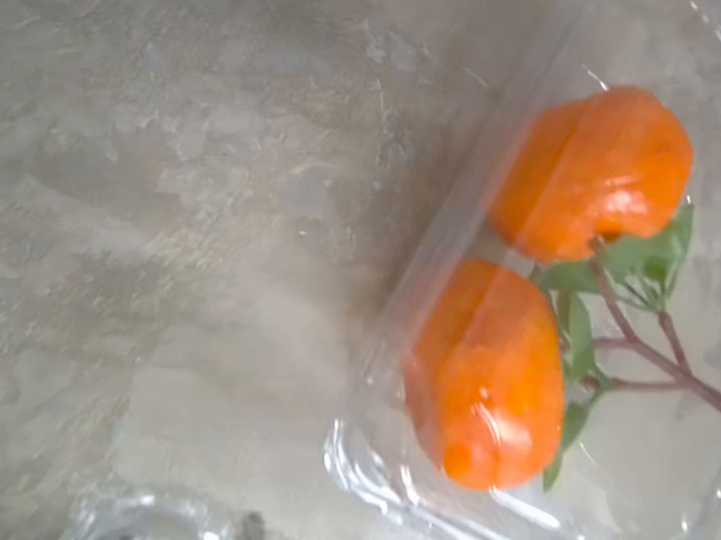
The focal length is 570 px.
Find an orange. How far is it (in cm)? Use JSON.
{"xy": [597, 181], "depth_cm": 15.9}
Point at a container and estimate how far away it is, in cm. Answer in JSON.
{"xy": [608, 537], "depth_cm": 24.7}
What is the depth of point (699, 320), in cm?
25.5
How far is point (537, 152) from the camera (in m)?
0.166
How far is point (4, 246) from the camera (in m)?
0.145
